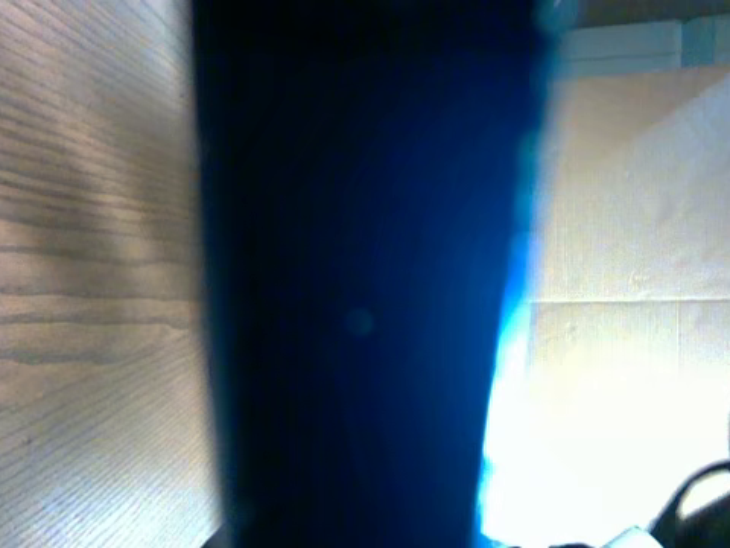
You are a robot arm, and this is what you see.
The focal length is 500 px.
| point (x=171, y=124) depth from viewpoint (meters) | 0.334 |
| point (x=49, y=131)–point (x=543, y=443) distance (meters) | 0.981 |
| camera range to point (x=34, y=140) (meters) | 0.203 |
| which farther point (x=543, y=443) or point (x=49, y=131) | point (x=543, y=443) |
| estimated depth of point (x=644, y=264) (meters) | 0.929 |
| point (x=95, y=146) vs point (x=610, y=154) farther | point (x=610, y=154) |
| range point (x=95, y=146) to point (x=171, y=124) (meters) | 0.096 |
